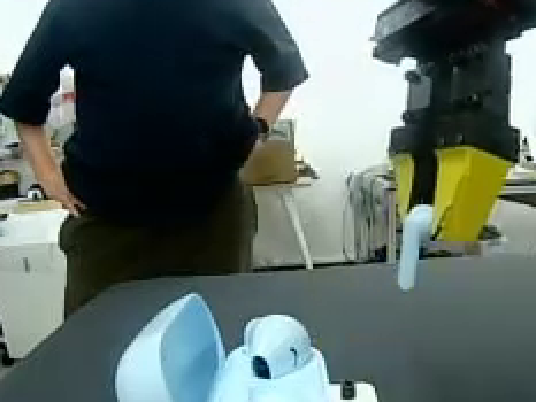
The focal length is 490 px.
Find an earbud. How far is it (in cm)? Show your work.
Pixel: (277, 338)
Endpoints: (247, 355), (307, 333)
Size in the image = sqrt((307 - 247)**2 + (355 - 333)**2) = 64 px
True size ~ 1.5 cm
Distance = focal length * true size / size in the image = 490 * 1.5 / 64 = 11.5 cm
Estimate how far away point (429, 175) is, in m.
0.20
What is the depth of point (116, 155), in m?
0.85
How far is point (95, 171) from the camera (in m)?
0.87
